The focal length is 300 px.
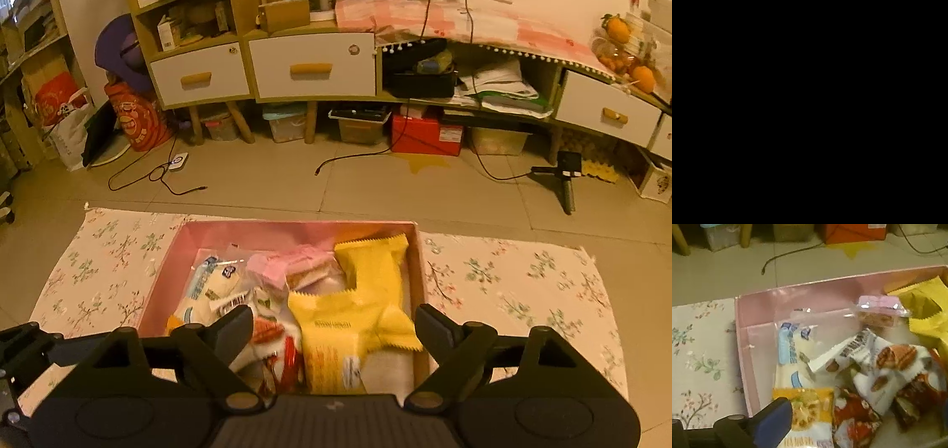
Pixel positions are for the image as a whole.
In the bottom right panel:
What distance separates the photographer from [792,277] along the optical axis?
0.93 meters

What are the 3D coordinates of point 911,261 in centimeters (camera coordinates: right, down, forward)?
(34.7, -26.1, 98.7)

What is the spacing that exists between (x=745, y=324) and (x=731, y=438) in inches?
9.68

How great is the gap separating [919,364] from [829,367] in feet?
0.25

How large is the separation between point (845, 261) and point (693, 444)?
95.4cm

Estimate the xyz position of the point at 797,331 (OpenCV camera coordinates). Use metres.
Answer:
(-0.012, -0.004, 0.294)

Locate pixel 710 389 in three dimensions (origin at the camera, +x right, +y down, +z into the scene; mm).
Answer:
(-100, 52, 287)

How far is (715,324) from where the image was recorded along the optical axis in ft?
1.13

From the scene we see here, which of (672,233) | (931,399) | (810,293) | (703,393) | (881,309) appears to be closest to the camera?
(931,399)

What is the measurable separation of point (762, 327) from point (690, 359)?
0.09 meters

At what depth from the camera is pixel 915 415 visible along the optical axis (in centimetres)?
24.2

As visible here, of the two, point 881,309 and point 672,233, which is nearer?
point 881,309

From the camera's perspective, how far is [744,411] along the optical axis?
0.27 meters

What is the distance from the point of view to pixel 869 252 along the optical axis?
1021 millimetres

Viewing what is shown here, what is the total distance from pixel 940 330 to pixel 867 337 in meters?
0.06

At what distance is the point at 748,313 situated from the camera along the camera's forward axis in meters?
0.32

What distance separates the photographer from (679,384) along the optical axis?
0.29m

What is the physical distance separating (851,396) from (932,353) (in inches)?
3.09

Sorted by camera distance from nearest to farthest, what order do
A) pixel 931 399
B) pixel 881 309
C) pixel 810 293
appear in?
pixel 931 399 → pixel 881 309 → pixel 810 293

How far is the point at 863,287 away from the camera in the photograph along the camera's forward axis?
13.19 inches

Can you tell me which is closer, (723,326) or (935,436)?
(935,436)

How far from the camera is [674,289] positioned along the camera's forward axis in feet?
2.98

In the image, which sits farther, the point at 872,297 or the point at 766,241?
the point at 766,241
